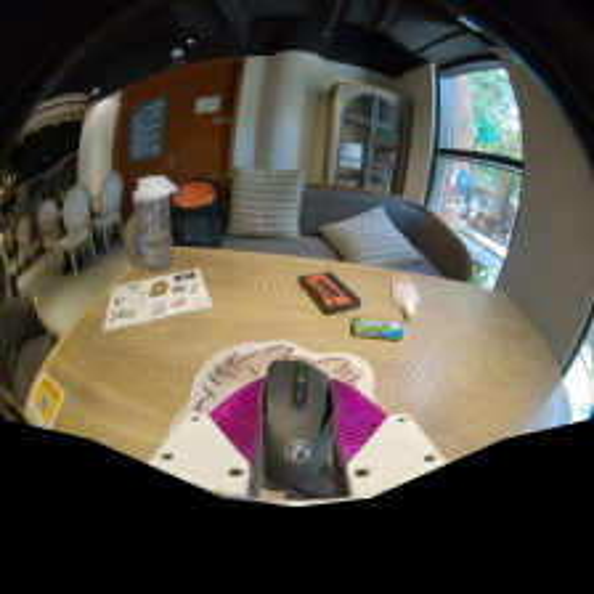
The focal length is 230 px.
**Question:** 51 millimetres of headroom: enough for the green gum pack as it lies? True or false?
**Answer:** true

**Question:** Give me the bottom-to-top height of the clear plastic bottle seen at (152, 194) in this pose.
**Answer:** It stands 213 millimetres high.

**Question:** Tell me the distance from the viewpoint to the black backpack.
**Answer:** Looks like 1112 millimetres.

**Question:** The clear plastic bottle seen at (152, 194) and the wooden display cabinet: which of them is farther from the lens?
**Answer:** The wooden display cabinet, I'd say.

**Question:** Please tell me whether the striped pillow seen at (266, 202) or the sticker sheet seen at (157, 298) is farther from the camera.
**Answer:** Farther: the striped pillow

